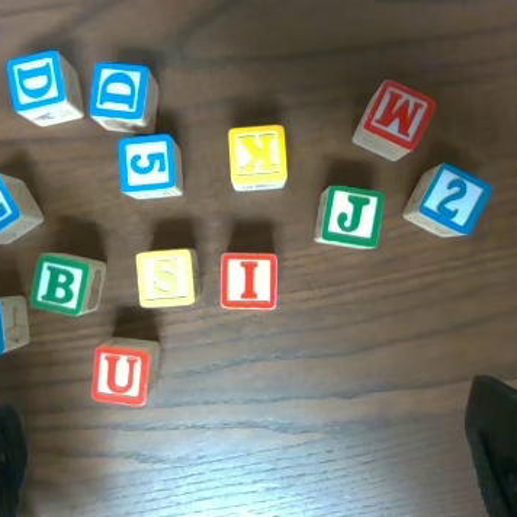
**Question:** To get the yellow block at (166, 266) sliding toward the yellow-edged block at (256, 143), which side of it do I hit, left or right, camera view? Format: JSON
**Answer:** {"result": "left"}

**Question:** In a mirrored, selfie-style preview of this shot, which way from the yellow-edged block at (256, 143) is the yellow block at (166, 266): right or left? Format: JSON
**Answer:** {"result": "right"}

